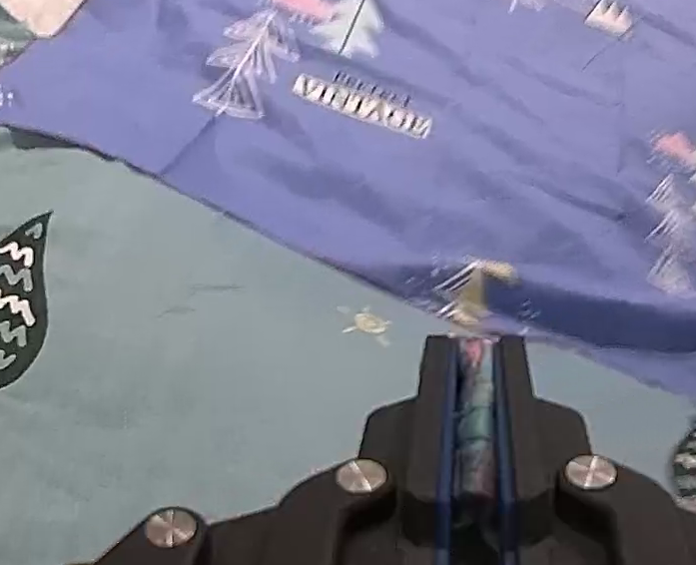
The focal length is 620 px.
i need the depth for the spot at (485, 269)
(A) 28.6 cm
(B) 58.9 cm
B
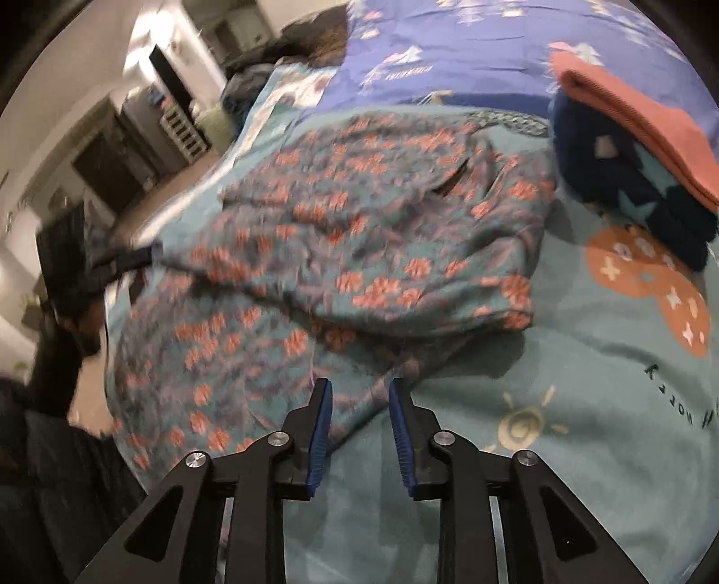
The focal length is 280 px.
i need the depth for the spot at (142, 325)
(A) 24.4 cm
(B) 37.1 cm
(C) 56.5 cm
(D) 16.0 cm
A
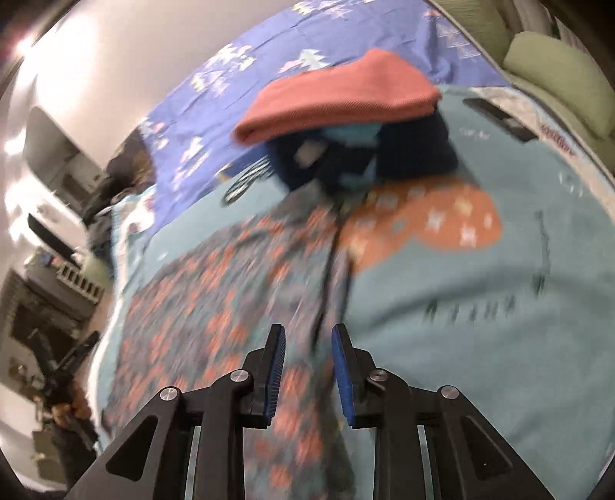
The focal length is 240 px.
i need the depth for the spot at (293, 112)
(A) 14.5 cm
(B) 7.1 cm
A
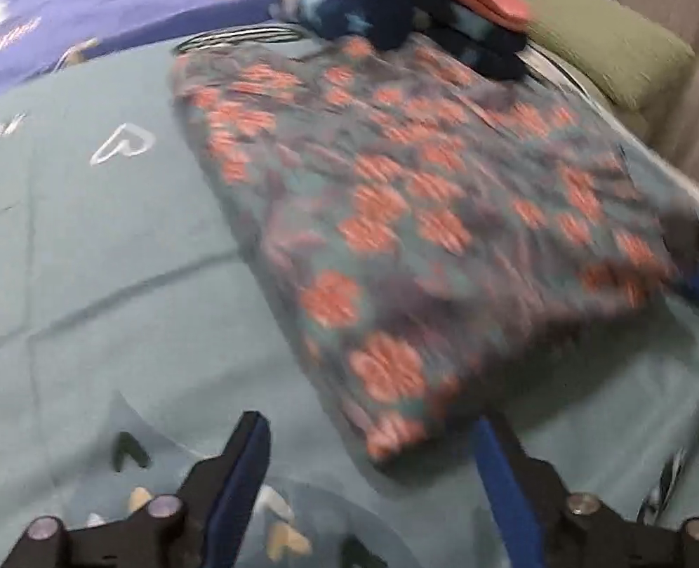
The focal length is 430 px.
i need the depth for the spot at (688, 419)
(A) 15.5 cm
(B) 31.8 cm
A
